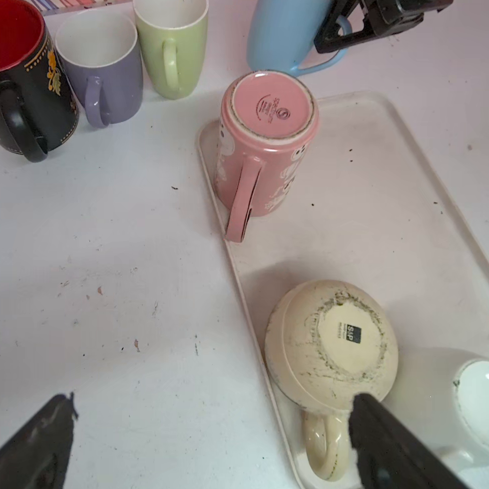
<question>If a box is put right beside the pink mug @ (270, 111) on its left-hand side in the picture, is it horizontally closer to the white mug @ (456, 398) than the pink mug @ (270, 111) is? Answer in JSON.</question>
<answer>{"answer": "no"}</answer>
<question>Which side of the frame, right or left, would you cut away to lose the cream mug @ (330, 337) while keeping the white mug @ (456, 398)? Answer in JSON.</question>
<answer>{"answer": "left"}</answer>
